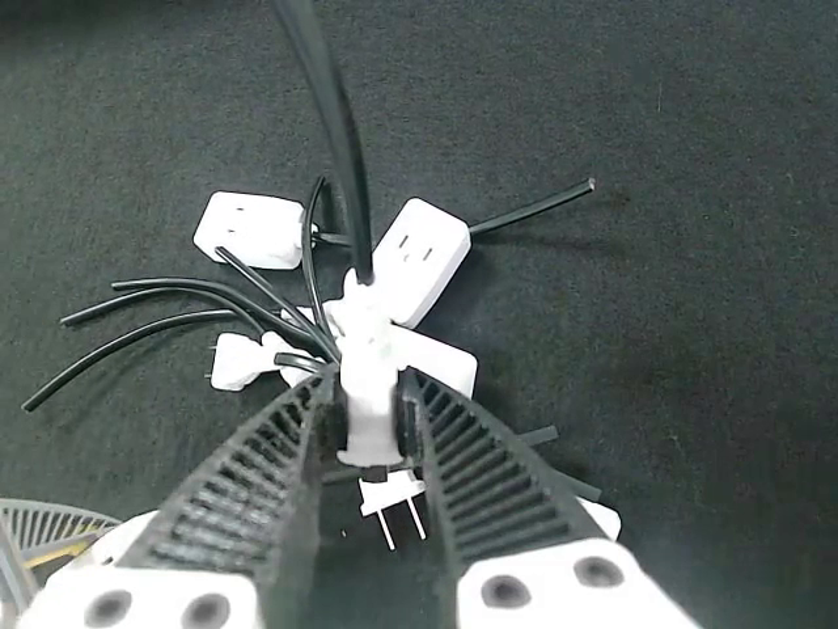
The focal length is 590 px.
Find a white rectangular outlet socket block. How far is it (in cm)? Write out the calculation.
Position in the image: (426, 243)
Endpoints: (381, 240), (446, 283)
Span in the image = sqrt((446 - 381)^2 + (283 - 240)^2) = 78 px
Actual span ≈ 3.3 cm
Distance = focal length * actual span / span in the image = 590 * 3.3 / 78 = 25.0 cm
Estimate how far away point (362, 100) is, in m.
0.311
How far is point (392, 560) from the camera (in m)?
0.215
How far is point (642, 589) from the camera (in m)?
0.075
